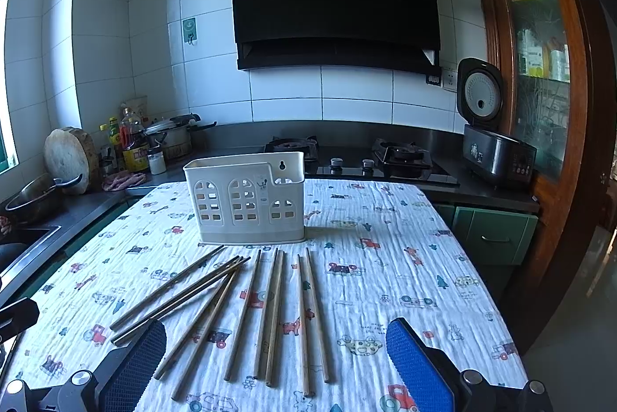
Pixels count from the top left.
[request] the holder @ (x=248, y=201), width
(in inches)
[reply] 7.4 inches
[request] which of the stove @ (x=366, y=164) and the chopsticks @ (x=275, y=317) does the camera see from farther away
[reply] The stove
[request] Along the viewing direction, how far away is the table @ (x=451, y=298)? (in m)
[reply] 0.320 meters
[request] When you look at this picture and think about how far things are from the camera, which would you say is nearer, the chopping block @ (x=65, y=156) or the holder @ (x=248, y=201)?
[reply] The holder
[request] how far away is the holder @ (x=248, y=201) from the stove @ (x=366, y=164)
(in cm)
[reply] 56.9 centimeters
